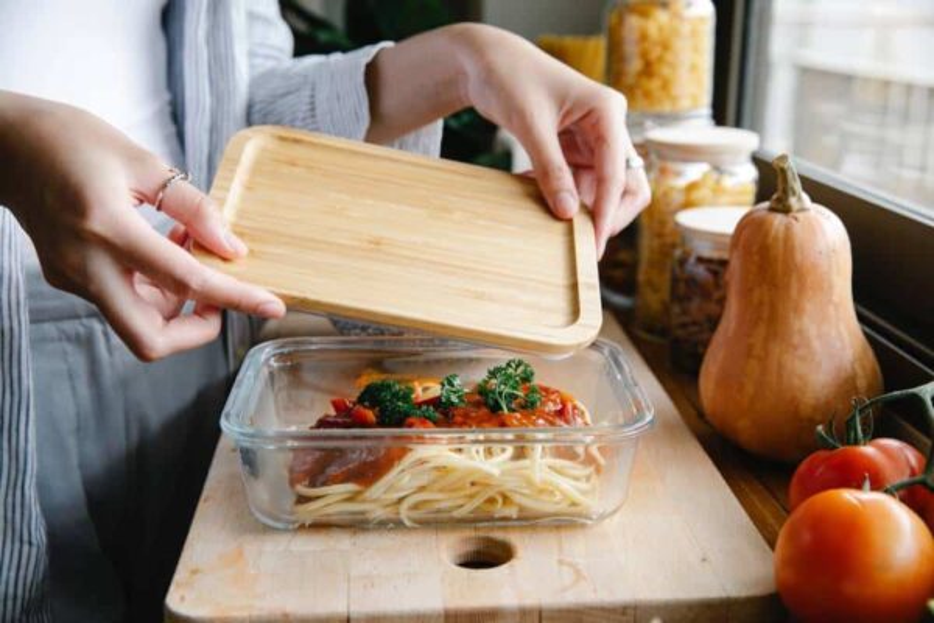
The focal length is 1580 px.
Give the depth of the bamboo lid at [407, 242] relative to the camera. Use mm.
839 millimetres.
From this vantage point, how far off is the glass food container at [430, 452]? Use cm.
80 centimetres.
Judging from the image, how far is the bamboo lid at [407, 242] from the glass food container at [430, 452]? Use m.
0.11 metres.
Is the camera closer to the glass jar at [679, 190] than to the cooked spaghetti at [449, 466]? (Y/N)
N.
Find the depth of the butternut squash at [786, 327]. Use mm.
872 millimetres.
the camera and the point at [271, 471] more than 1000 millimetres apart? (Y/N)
N.
